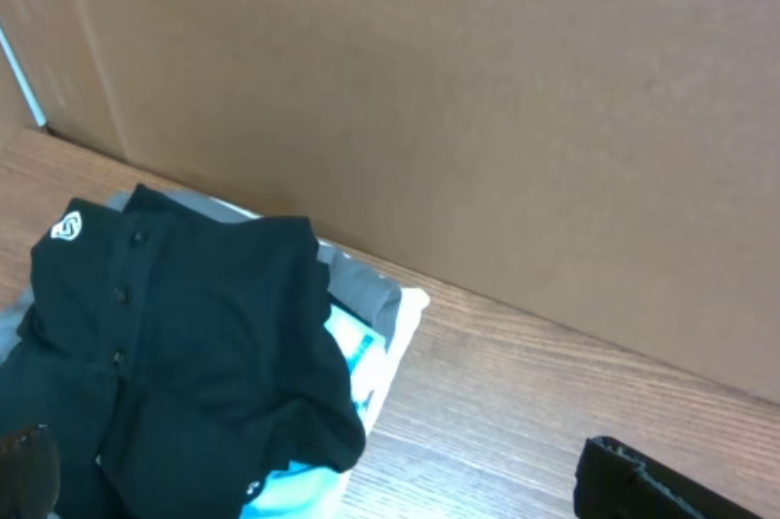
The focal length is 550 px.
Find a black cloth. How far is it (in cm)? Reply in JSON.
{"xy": [174, 368], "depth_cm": 33.3}
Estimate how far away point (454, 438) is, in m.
0.488
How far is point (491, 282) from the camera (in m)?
0.527
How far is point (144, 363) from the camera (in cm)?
33.3
